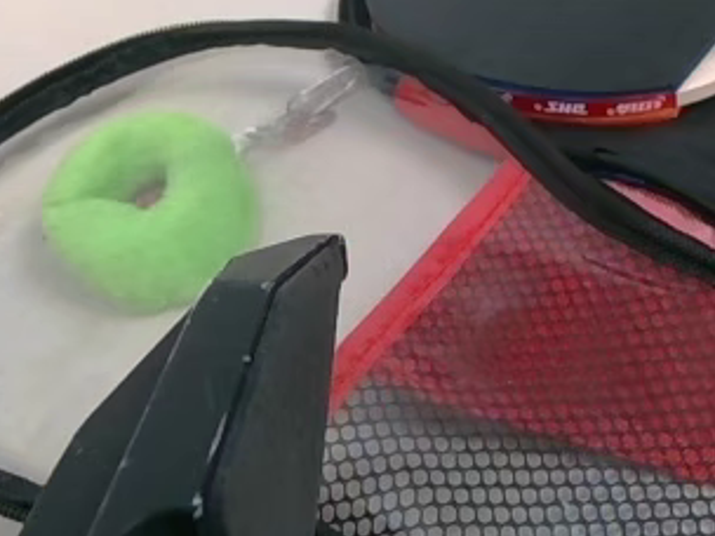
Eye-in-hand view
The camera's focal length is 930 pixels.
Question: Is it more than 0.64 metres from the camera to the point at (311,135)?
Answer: No.

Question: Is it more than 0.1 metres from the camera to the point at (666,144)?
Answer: Yes.

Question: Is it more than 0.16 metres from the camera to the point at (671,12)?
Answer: Yes.

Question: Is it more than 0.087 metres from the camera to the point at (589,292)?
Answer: Yes.

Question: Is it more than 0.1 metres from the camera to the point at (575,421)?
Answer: Yes.

